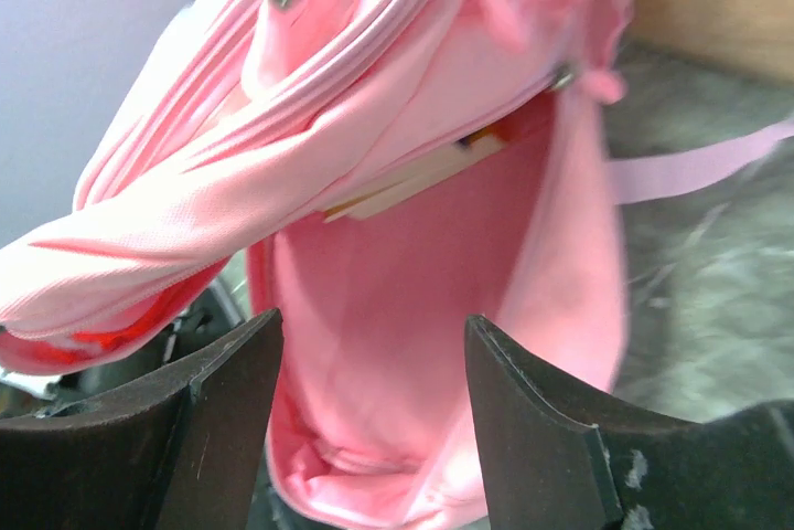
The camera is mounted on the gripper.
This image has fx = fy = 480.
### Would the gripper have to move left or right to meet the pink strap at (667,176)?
Right, no doubt.

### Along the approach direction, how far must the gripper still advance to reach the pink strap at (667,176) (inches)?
5.4 in from the fingertips.

